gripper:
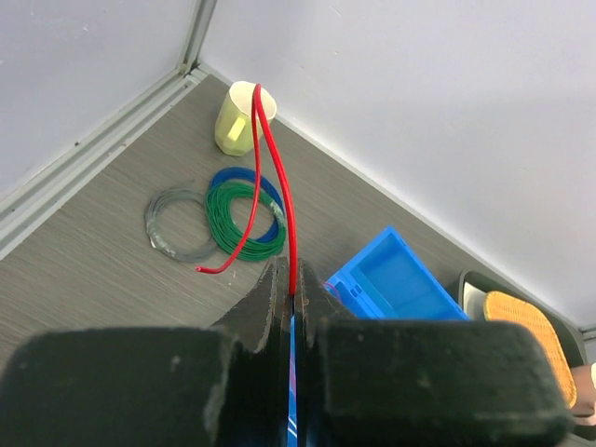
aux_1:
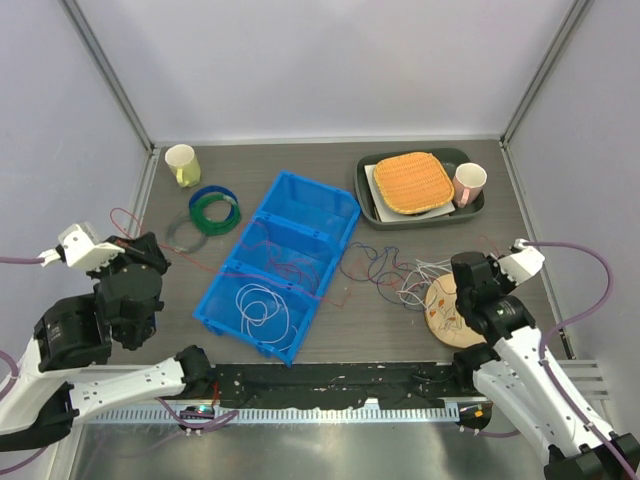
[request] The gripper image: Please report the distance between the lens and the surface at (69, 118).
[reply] 50.2 centimeters
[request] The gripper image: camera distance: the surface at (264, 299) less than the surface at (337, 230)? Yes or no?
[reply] Yes
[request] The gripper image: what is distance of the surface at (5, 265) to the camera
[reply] 41.2 centimeters
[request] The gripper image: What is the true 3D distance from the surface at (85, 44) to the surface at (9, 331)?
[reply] 34.1 centimeters
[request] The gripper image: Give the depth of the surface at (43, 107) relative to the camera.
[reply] 43.9 centimeters
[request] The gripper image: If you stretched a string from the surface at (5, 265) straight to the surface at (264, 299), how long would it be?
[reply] 45.2 centimeters
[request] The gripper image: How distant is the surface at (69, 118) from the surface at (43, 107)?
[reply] 6.3 centimeters
